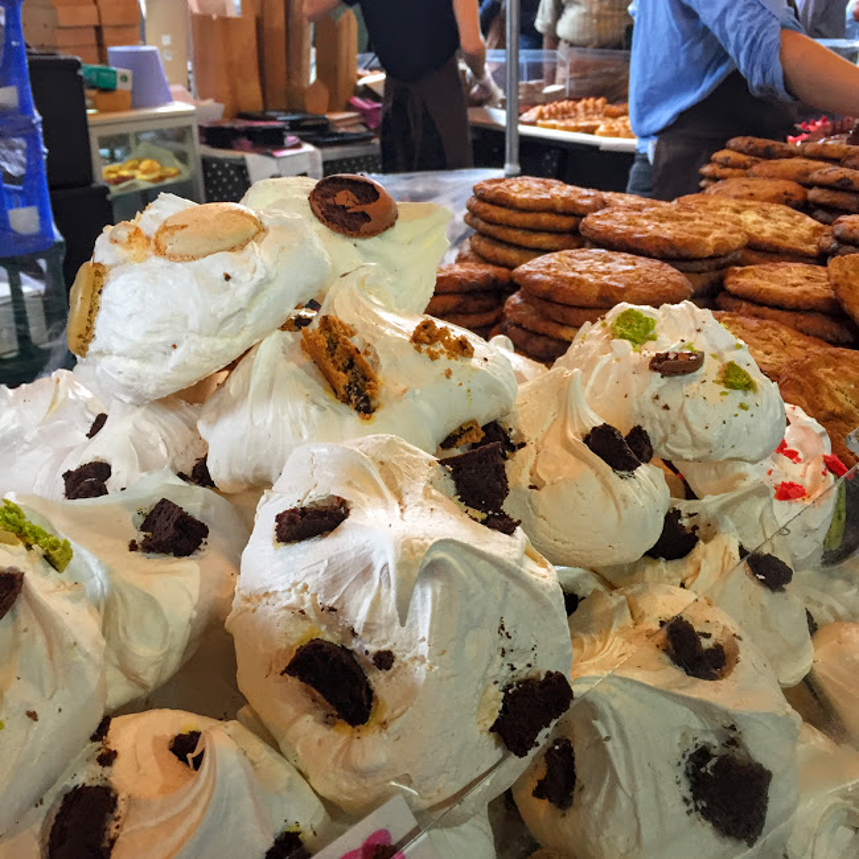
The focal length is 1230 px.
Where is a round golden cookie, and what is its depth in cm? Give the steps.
Location: (601, 279)
Edges: (513, 274), (690, 287)
Size in the image = sqrt((690 - 513)^2 + (287 - 274)^2) = 177 px
Actual size ≈ 11.2 cm
Distance = focal length * actual size / size in the image = 1230 * 11.2 / 177 = 77.8 cm
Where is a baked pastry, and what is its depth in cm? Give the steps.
Location: (399, 627)
Edges: (333, 444), (465, 817)
Size in the image = sqrt((465 - 333)^2 + (817 - 444)^2) = 396 px
Actual size ≈ 14.4 cm
Distance = focal length * actual size / size in the image = 1230 * 14.4 / 396 = 44.7 cm
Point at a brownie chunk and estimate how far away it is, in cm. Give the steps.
Location: (730, 793)
Edges: (695, 749), (760, 835)
Size in the image = sqrt((760 - 695)^2 + (835 - 749)^2) = 108 px
Actual size ≈ 4.0 cm
Distance = focal length * actual size / size in the image = 1230 * 4.0 / 108 = 45.6 cm
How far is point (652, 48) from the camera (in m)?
1.103
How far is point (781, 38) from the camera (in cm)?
98.0
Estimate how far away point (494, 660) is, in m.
0.447
